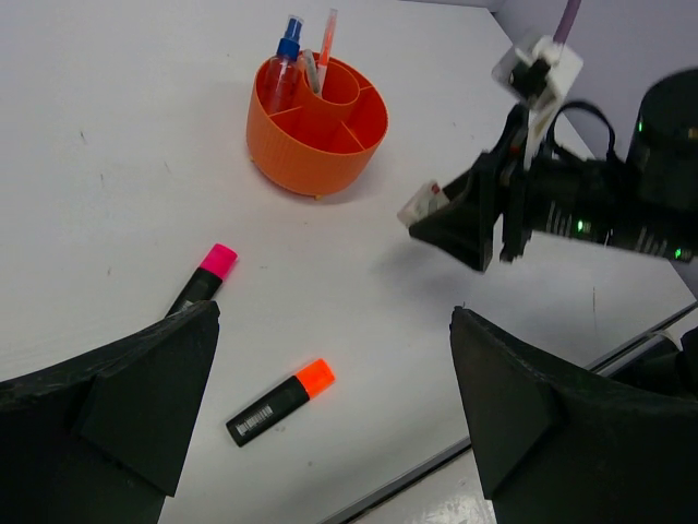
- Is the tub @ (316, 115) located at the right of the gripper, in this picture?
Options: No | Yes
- No
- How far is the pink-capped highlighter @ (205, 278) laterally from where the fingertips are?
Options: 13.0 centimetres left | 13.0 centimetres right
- 13.0 centimetres left
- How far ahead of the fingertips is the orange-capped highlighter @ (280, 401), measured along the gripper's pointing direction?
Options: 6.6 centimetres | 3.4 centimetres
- 6.6 centimetres
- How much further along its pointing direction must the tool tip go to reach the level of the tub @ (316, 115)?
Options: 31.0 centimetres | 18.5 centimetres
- 31.0 centimetres
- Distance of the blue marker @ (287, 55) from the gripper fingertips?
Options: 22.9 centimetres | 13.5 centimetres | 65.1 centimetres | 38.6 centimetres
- 38.6 centimetres
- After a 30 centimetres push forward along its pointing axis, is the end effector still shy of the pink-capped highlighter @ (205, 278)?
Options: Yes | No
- No
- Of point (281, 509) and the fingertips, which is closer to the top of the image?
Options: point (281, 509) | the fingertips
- the fingertips
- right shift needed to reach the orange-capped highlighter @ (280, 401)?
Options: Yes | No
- No
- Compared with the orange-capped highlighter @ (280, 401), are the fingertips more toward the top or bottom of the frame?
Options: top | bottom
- top
